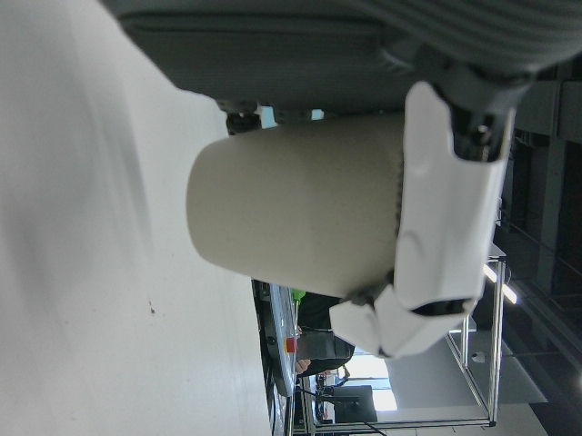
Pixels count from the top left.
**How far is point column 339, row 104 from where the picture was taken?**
115 millimeters

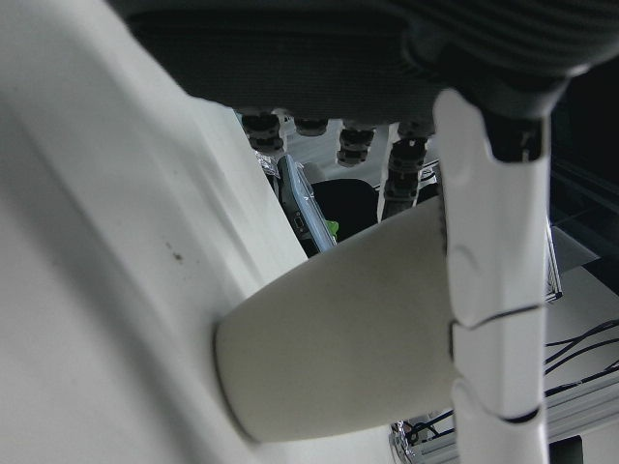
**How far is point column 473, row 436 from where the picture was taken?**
104 millimeters

